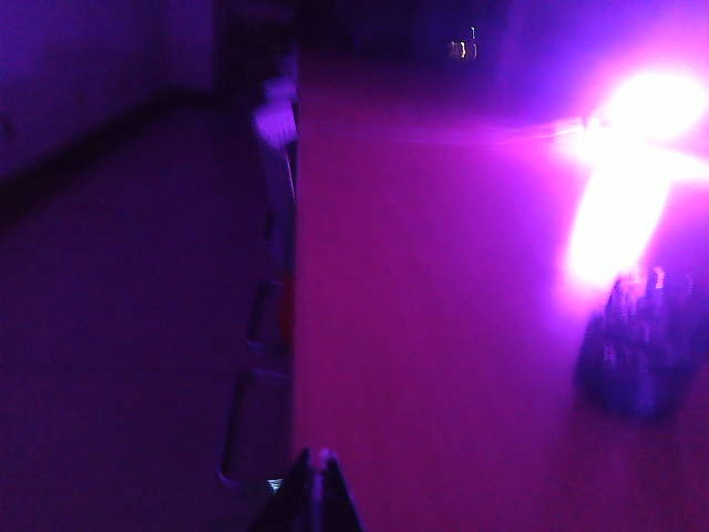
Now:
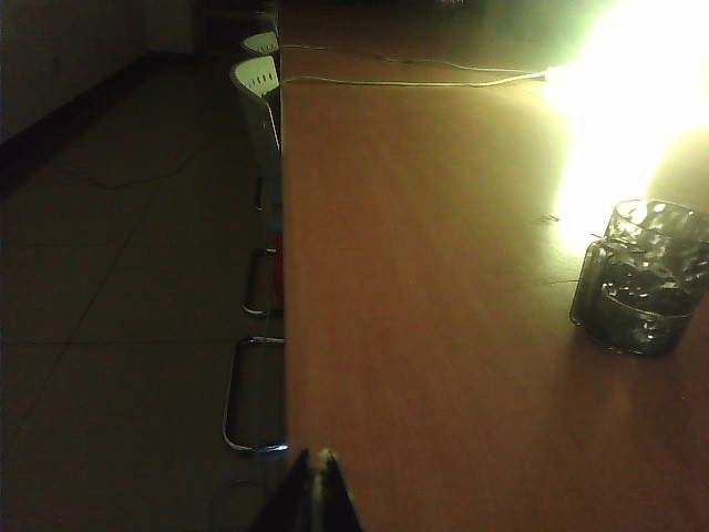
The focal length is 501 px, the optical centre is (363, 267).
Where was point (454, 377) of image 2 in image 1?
[462, 430]
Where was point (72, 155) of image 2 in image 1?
[89, 182]
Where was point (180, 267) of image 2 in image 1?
[186, 298]
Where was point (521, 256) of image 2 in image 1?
[527, 313]
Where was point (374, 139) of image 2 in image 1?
[389, 189]
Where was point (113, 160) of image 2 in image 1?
[129, 189]
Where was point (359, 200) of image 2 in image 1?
[373, 249]
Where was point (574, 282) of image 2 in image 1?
[577, 342]
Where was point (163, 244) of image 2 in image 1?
[171, 274]
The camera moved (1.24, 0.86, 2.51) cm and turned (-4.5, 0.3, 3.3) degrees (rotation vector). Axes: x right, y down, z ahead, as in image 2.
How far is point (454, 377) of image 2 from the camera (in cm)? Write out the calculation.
In image 1: (462, 430)
Lens distortion: small
Corrected for the turn = (462, 430) rotated by (4.5, -0.3, -3.3) degrees = (465, 382)
Disparity in x = 465 - 454 = 11 px
Pixels from centre = 465 - 363 = 102 px
Depth = (focal length × move right - pixels from centre × move ahead) / disparity = (501 × 1.24 - 102 × 2.51) / 11 = (621.24 - 256.02) / 11 = 365.22 / 11 = 33.2 cm
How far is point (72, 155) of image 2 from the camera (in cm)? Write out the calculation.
In image 1: (89, 182)
Lens distortion: small
Corrected for the turn = (89, 182) rotated by (4.5, -0.3, -3.3) degrees = (76, 157)
Disparity in x = 76 - 72 = 4 px, too small to triangulate
Estimated depth ≈ 308.5 cm
